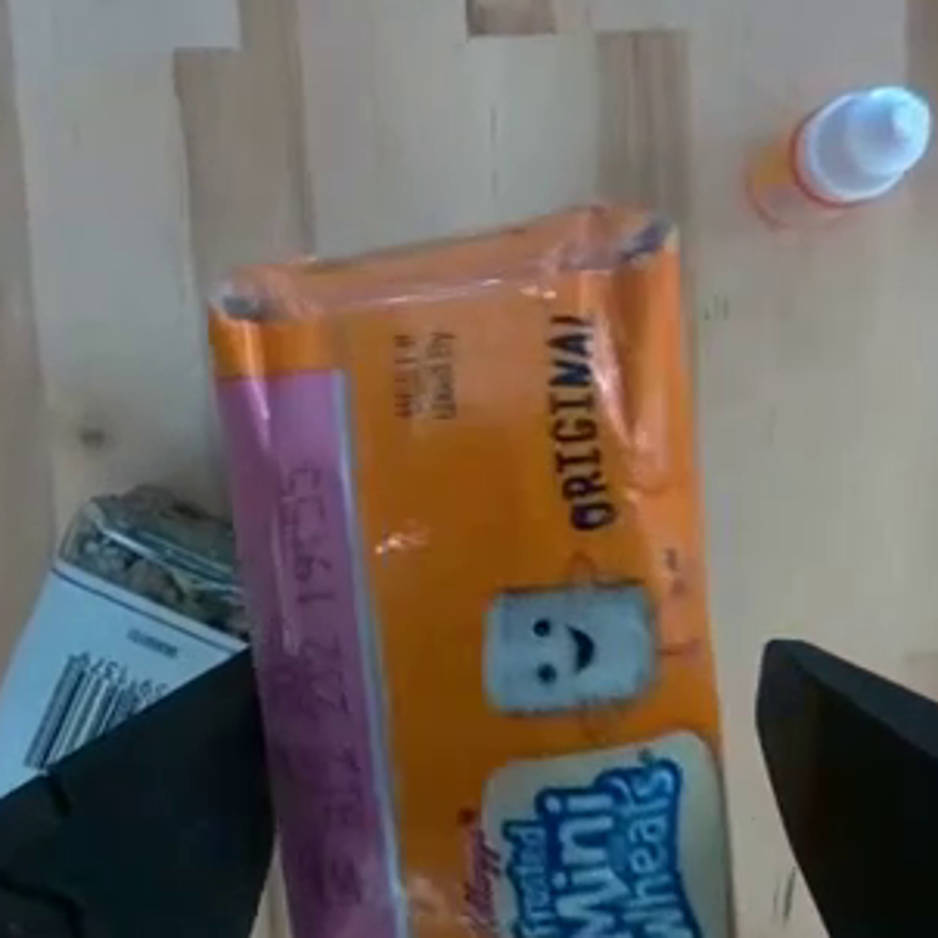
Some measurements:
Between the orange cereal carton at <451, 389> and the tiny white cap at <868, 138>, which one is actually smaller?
the tiny white cap

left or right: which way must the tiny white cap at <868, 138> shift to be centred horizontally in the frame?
left

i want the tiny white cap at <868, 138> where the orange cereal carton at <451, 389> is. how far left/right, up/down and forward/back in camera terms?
left by 6.8 cm, then down by 5.2 cm, then back by 8.1 cm

